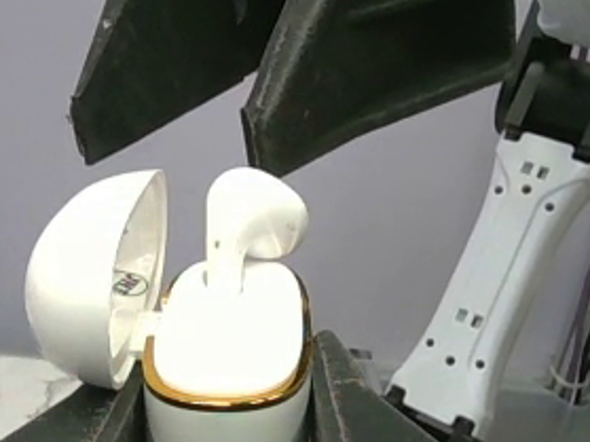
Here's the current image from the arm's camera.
1. Using depth, how far is the white charging case at pixel (x=225, y=430) from the spot at pixel (x=476, y=49) (cm)?
12.4 centimetres.
2. How do the white earbud at pixel (x=248, y=223) and the spot at pixel (x=476, y=49) compare, which is closer to the camera?
The white earbud at pixel (x=248, y=223).
3. Order the spot at pixel (x=265, y=415) and the spot at pixel (x=485, y=172) by distance to the camera: which is closest?
The spot at pixel (x=265, y=415).
4. how about the spot at pixel (x=578, y=100), is it farther than 36 centimetres from the camera
Answer yes or no.
Yes.
5. Is the spot at pixel (x=62, y=426) at a shallower depth than the spot at pixel (x=142, y=280)? Answer yes or no.
Yes.
